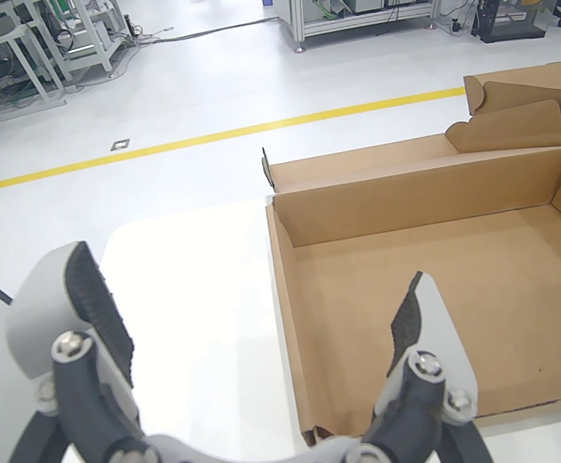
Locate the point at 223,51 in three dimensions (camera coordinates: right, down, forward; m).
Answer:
(-0.561, -1.774, 3.173)

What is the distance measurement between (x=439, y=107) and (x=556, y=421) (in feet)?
6.897

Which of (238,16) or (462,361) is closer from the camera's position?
(462,361)

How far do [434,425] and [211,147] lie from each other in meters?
2.065

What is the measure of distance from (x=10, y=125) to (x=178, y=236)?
3.575 metres

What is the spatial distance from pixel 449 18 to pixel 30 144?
12.352ft

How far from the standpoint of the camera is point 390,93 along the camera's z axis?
2.171 meters

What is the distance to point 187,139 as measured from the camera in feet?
6.909

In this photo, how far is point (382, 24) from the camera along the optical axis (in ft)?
10.132

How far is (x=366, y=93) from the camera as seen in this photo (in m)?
2.219

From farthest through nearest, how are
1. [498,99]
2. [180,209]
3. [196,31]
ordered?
[196,31]
[180,209]
[498,99]

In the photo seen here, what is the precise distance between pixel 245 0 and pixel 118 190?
3.770m

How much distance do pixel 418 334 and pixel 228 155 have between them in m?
1.913

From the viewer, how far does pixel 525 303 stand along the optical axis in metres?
0.287

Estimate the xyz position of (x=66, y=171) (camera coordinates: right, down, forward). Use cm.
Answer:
(-146.3, -41.9, 204.6)

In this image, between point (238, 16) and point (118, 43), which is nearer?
point (118, 43)

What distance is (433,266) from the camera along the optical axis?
1.076ft

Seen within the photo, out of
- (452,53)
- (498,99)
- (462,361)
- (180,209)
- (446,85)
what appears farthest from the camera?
(452,53)

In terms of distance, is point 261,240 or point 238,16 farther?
point 238,16

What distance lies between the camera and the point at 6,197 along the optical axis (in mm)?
1936

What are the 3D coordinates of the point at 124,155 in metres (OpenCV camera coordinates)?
(-1.053, -0.517, 2.082)

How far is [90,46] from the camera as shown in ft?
10.081

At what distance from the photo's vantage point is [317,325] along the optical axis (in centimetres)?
29.3
